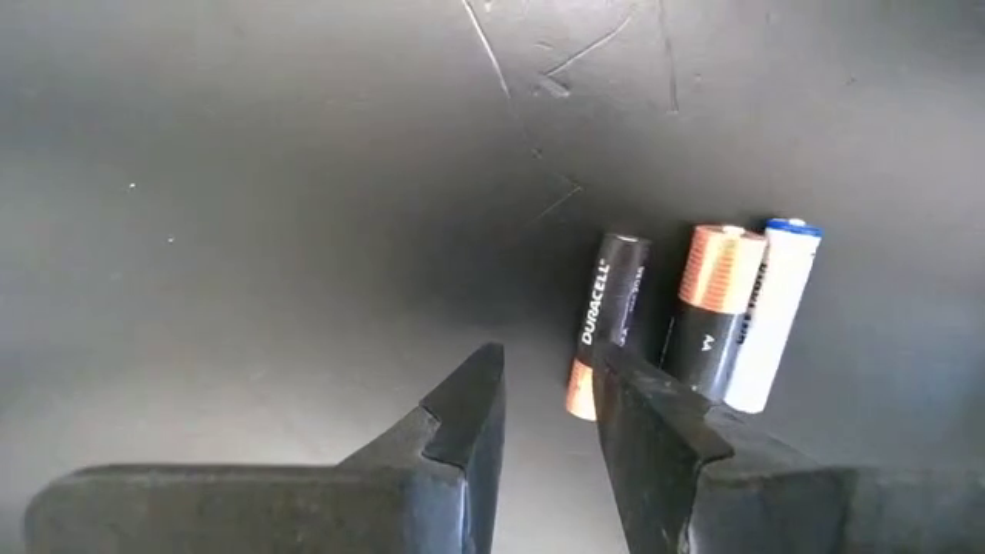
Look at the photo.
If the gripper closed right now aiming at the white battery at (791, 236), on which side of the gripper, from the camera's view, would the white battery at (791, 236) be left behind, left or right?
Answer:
Right
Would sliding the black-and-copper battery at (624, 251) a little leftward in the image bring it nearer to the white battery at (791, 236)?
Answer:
No
